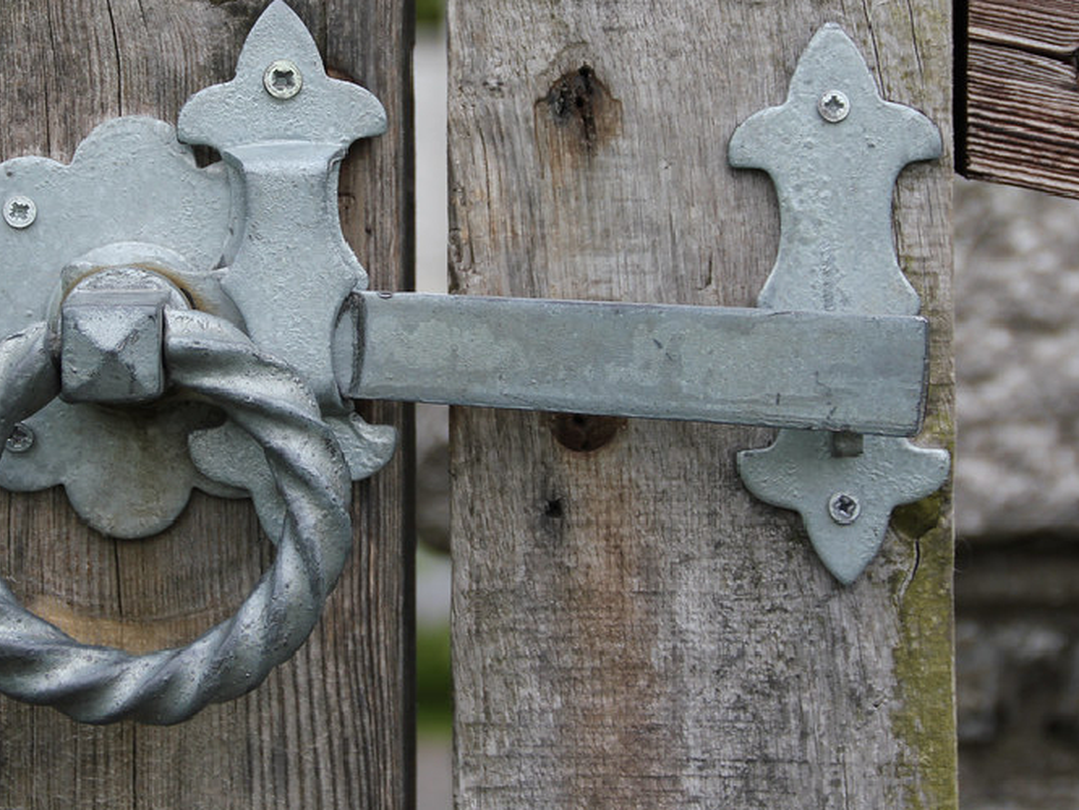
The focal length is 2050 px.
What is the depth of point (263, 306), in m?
0.492
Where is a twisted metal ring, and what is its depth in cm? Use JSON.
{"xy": [106, 668], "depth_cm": 45.2}
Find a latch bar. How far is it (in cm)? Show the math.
Position in the image: (639, 358)
Opposite edges: (342, 342), (924, 378)
Span in the image = sqrt((924 - 342)^2 + (378 - 342)^2) = 583 px
Actual span: about 13.5 cm
Depth = focal length * actual span / span in the image = 2050 * 13.5 / 583 = 47.5 cm
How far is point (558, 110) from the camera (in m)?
0.506
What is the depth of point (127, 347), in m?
0.455
